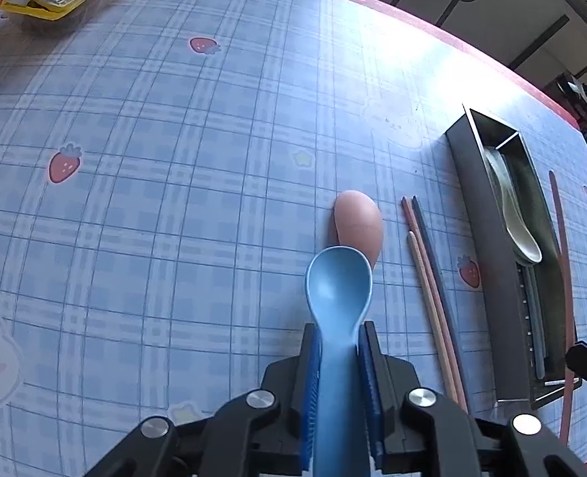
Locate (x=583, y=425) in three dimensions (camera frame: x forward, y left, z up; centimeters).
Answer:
(24.0, -32.8, -21.9)

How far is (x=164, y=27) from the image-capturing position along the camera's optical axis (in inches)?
10.27

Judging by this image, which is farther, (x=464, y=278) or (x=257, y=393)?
(x=464, y=278)

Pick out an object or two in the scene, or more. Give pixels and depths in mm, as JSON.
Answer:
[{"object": "blue spoon", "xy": [339, 317], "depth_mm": 124}]

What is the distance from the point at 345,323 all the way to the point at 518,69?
1654mm

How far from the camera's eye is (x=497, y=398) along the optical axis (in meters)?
0.220

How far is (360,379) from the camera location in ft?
0.335

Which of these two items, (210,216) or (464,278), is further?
(464,278)

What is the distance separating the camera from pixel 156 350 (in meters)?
0.171

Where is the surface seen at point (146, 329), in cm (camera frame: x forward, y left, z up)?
(17.4, 8.4, -4.9)

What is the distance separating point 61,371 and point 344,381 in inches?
6.19

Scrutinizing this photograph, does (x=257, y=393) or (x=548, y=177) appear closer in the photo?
(x=257, y=393)

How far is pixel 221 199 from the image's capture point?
0.714 feet

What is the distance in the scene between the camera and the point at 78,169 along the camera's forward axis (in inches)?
7.59

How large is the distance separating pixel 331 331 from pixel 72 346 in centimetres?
14.7

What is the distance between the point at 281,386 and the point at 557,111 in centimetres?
74.9

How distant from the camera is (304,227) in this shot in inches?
8.99

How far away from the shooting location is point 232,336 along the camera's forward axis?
0.187 m
